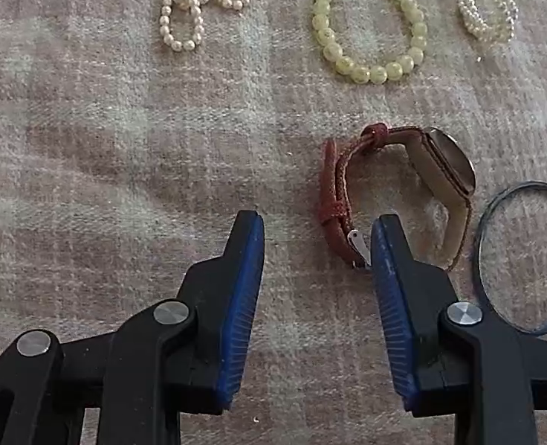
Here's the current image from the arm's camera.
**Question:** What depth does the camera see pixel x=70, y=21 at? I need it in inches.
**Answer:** 6.2 inches.

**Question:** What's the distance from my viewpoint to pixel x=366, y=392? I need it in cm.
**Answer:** 15.8 centimetres.

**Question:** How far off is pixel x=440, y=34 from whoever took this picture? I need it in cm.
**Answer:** 19.2 centimetres.

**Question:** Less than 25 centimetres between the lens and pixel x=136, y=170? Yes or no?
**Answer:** Yes.

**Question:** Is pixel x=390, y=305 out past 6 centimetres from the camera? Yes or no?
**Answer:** Yes.

